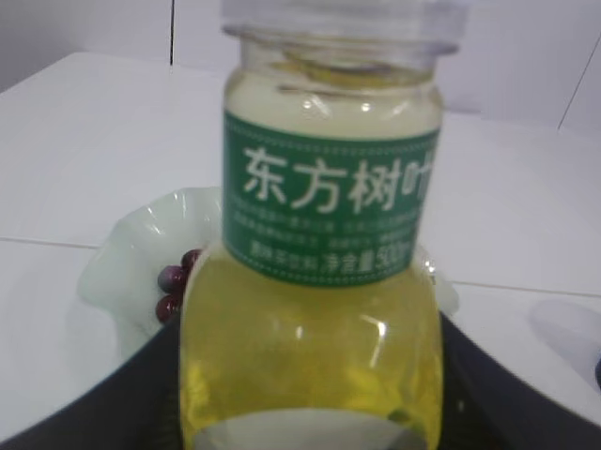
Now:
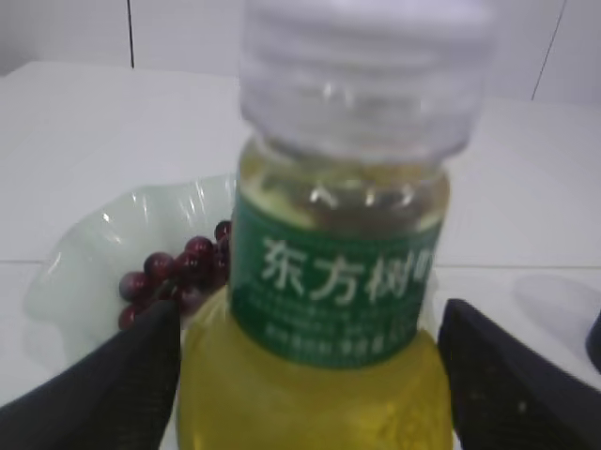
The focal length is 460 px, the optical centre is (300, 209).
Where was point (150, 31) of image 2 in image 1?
[191, 30]
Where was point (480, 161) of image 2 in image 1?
[505, 181]
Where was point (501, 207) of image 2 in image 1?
[523, 229]
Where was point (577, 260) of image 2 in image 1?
[595, 287]
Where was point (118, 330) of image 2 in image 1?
[156, 318]
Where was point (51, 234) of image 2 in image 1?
[93, 222]
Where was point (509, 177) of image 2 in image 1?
[533, 199]
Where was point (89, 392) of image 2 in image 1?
on the gripper
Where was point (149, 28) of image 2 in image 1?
[190, 27]
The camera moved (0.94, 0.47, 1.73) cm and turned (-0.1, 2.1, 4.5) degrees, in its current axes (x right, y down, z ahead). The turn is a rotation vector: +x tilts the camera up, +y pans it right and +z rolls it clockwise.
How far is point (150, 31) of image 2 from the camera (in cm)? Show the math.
Same point in image 1: (191, 30)
Lens distortion: small
Without the rotation = (191, 30) rotated by (0.1, -2.1, -4.5) degrees = (159, 37)
Shift in x = 159 - 150 = 9 px, too small to triangulate
Estimated depth ~ 82.4 cm
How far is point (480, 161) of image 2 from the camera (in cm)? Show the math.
Same point in image 1: (505, 181)
Lens distortion: small
Without the rotation = (505, 181) rotated by (0.1, -2.1, -4.5) degrees = (482, 166)
Shift in y = 166 - 161 = 5 px, too small to triangulate
Estimated depth ~ 62.3 cm
